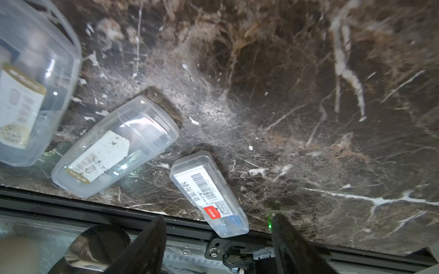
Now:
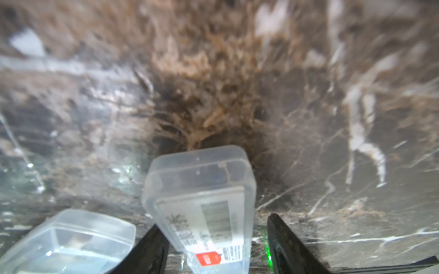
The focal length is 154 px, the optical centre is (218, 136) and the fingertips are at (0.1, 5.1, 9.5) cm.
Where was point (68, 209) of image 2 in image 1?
[141, 95]
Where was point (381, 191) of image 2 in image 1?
[363, 127]
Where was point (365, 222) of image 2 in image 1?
[354, 167]
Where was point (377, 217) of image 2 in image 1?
[363, 164]
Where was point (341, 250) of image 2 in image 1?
[334, 208]
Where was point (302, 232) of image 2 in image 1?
[301, 169]
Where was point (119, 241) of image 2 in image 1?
[167, 137]
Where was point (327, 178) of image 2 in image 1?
[320, 102]
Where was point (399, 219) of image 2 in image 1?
[383, 171]
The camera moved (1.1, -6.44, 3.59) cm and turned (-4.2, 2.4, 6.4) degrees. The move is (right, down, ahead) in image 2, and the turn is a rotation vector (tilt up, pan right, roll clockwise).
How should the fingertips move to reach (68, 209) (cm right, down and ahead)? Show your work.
In image 1: (141, 95)
Lens distortion: small
Without the rotation = (141, 95) rotated by (4.2, -2.4, -6.4) degrees = (126, 91)
Parallax in y = 91 - 209 = -118 px
Pixels from centre = 91 - 136 = -45 px
Depth = (focal length × move down - pixels from centre × move ahead) / parallax = (154 × (-6.44) - (-45) × 3.59) / (-118) = (-991.76 - (-161.55)) / (-118) = -830.21 / (-118) = 7.0 cm
Right of the camera ≈ -6.9 cm
Down from the camera ≈ 3.1 cm
From the fingertips = (right, down, depth) - fingertips = (-6.9, 3.1, 7.0) - (0.1, 5.1, 9.5) = (-7.0, -2.0, -2.5) cm
Would closing now pinch that exact spot? no
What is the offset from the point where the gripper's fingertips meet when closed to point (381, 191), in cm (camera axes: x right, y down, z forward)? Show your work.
In image 1: (363, 127)
Lens distortion: small
Without the rotation = (363, 127) rotated by (4.2, -2.4, -6.4) degrees = (350, 101)
Parallax in y = 101 - 191 = -90 px
Pixels from centre = 101 - 136 = -35 px
Depth = (focal length × move down - pixels from centre × move ahead) / parallax = (154 × (-6.44) - (-35) × 3.59) / (-90) = (-991.76 - (-125.65)) / (-90) = -866.11 / (-90) = 9.6 cm
Right of the camera ≈ 10.2 cm
Down from the camera ≈ 3.2 cm
From the fingertips = (right, down, depth) - fingertips = (10.2, 3.2, 9.6) - (0.1, 5.1, 9.5) = (10.1, -1.9, 0.1) cm
Would closing now pinch that exact spot? no
